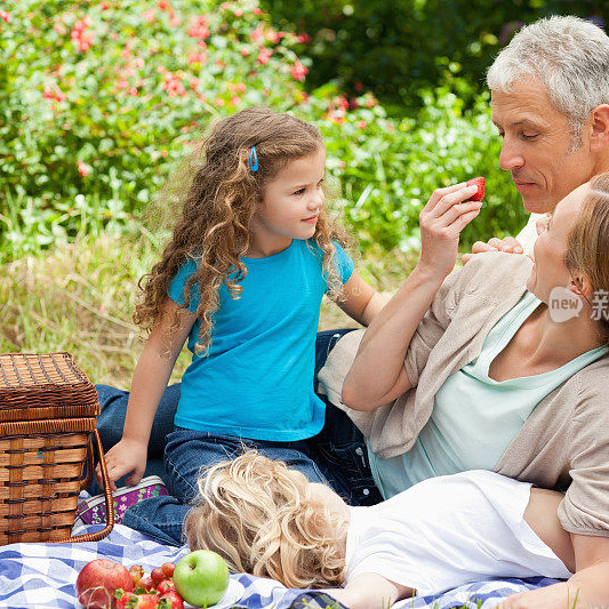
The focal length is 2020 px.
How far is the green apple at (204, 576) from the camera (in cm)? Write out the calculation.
Opposite edges: (202, 549), (202, 608)
Actual size ≈ 14.0 cm
Apparent size = 608 − 549 = 59 px
Distance = focal length × actual size ÷ apparent size = 2020 × 14.0 ÷ 59 = 479.3 cm
